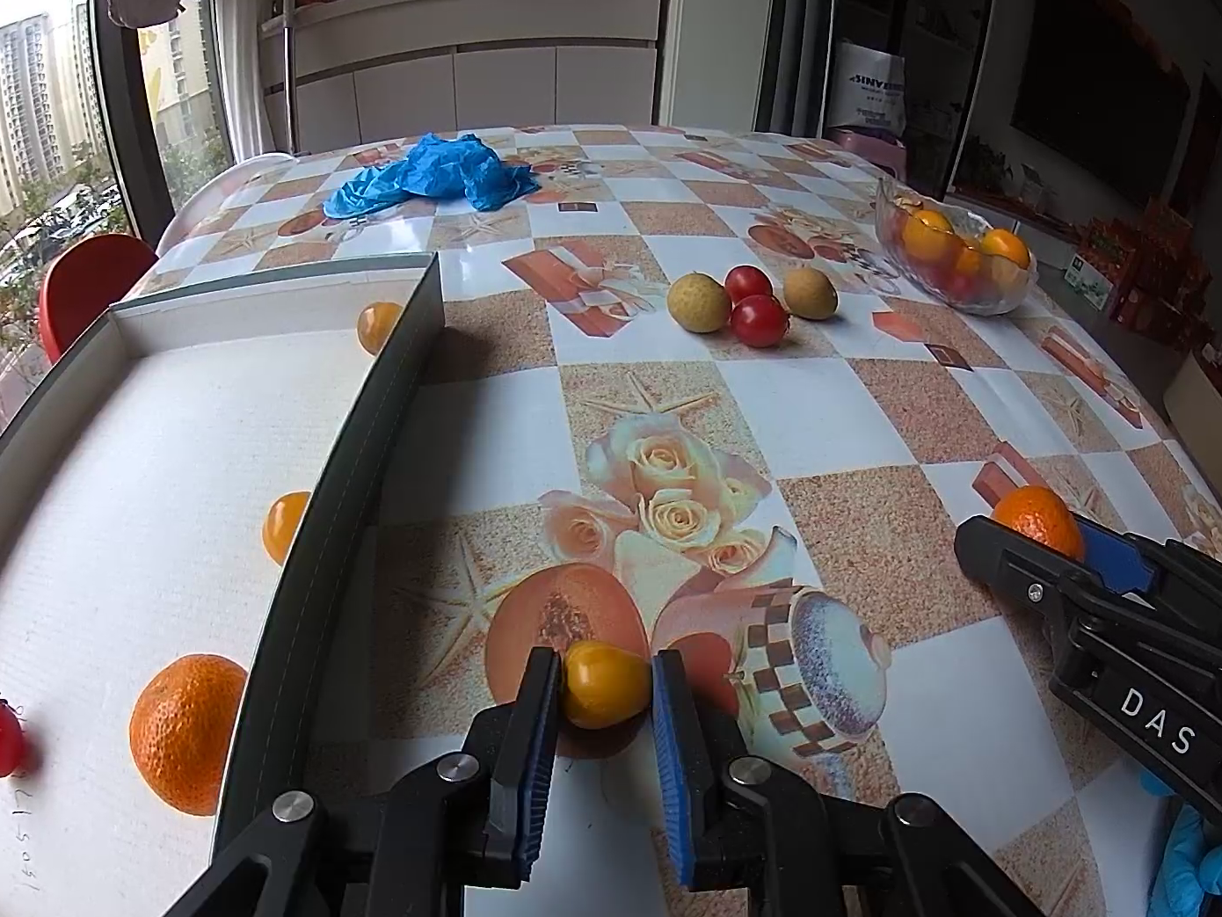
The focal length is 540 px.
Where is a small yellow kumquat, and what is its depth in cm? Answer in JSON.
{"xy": [602, 683], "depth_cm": 11.2}
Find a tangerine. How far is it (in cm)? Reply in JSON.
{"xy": [185, 731], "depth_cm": 7.7}
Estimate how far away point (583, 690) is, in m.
0.112
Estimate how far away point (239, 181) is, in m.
0.860
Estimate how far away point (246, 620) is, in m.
0.127
